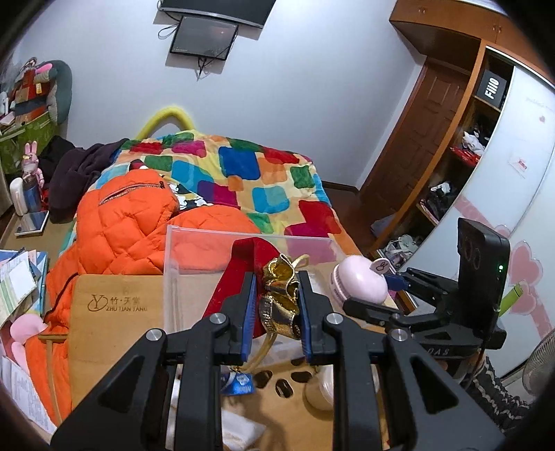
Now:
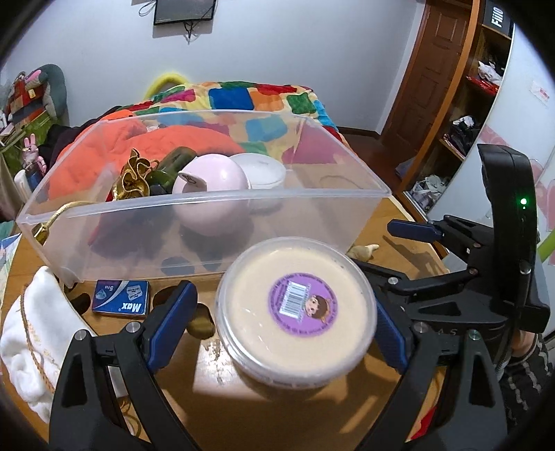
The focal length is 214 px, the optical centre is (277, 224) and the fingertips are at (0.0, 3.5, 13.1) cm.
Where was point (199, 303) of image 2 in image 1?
[280, 378]
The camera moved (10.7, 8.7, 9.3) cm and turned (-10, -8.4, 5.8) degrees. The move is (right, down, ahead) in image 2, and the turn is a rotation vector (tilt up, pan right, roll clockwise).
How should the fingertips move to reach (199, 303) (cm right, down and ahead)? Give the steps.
Same point in image 1: (280, 378)
Lens distortion: too large to triangulate
Depth ≈ 13.3 cm
Right of the camera ≈ -5.4 cm
Down from the camera ≈ 5.5 cm
From the fingertips = (right, down, depth) - fingertips = (-5.4, 5.5, 13.3) - (0.0, 3.5, 13.1) = (-5.4, 2.0, 0.2) cm
If I closed now, would that point be between the fingertips? no
